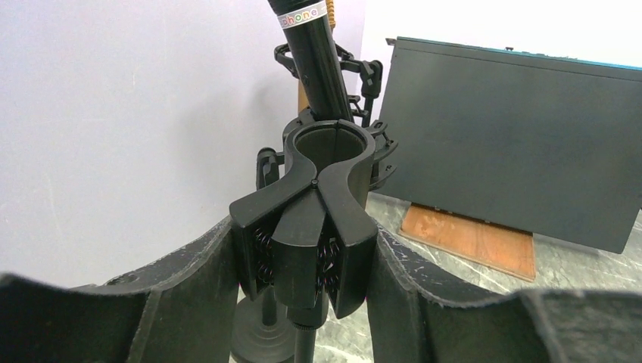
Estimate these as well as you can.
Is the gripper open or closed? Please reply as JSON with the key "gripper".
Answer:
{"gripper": "closed"}
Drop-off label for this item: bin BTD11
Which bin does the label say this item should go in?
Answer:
The label says it should go in bin BTD11.
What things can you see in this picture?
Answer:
I can see black gripper fingers, a black stand-like object with a tube and clip-like parts, a large dark flat panel, a brown wooden-looking board, a round black disc and a pale wall.
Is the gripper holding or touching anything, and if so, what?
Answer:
It appears to be holding a black stand-like object made of tubes and joints.
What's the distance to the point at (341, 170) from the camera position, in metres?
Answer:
0.146
